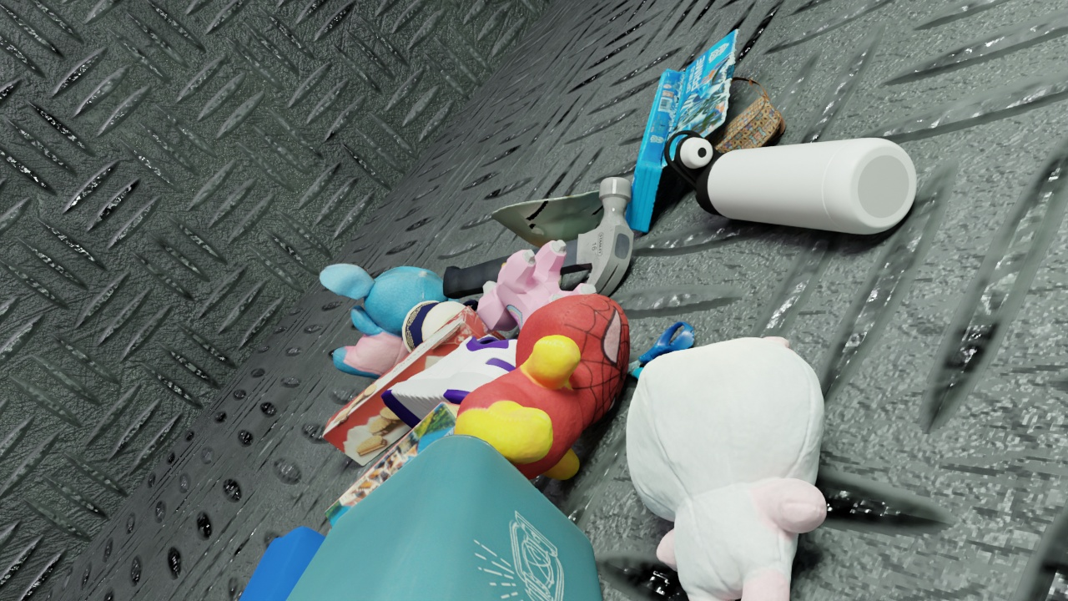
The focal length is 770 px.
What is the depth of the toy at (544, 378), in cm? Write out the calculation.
Opposite edges: (607, 297), (506, 459)
Physical size across the view ≈ 15.4 cm
Size in the image = √((607 − 506)² + (459 − 297)²) = 191 px
Depth = focal length × physical size / size in the image = 770 × 15.4 / 191 = 62.1 cm
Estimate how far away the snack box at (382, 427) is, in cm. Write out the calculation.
Opposite edges: (338, 449), (484, 326)
Physical size across the view ≈ 24.4 cm
Size in the image = √((484 − 338)² + (449 − 326)²) = 191 px
Depth = focal length × physical size / size in the image = 770 × 24.4 / 191 = 98.4 cm
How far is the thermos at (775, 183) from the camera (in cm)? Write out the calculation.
Opposite edges: (667, 163), (915, 170)
Physical size across the view ≈ 20.7 cm
Size in the image = √((915 − 667)² + (170 − 163)²) = 248 px
Depth = focal length × physical size / size in the image = 770 × 20.7 / 248 = 64.3 cm
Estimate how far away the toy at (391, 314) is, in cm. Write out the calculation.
Opposite edges: (319, 279), (442, 279)
Physical size across the view ≈ 17.7 cm
Size in the image = 442 − 319 = 123 px
Depth = focal length × physical size / size in the image = 770 × 17.7 / 123 = 110.8 cm
